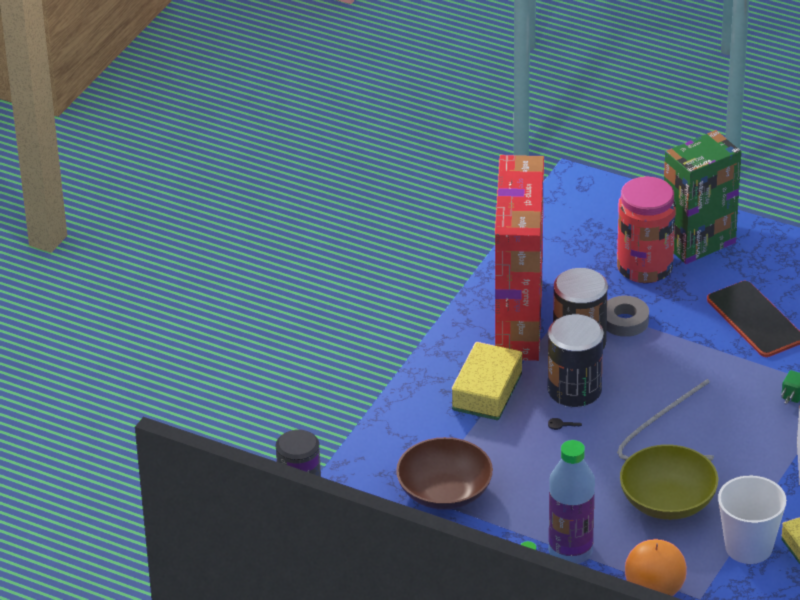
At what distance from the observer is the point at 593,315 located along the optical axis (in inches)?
174.14

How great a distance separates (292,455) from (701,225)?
0.947 metres

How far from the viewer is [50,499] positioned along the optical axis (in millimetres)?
5233

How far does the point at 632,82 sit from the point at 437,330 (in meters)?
1.655

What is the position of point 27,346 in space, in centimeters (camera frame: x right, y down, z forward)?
(-63.6, 7.9, 552.5)

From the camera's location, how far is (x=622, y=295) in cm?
457.9

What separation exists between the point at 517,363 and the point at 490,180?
4.823ft

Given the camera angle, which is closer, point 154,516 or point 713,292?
point 154,516

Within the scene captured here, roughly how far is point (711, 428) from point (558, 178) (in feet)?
1.918

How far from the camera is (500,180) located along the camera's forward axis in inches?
174.18

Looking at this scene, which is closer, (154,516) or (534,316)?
(154,516)

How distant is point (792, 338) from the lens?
4488 mm

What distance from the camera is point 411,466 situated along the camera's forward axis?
4288 mm

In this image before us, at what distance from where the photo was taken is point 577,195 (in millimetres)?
4756

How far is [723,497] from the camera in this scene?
414.9 cm

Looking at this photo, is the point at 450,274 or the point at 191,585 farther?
the point at 450,274

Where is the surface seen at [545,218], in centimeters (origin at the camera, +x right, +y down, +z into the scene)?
(21.2, -11.9, 471.6)
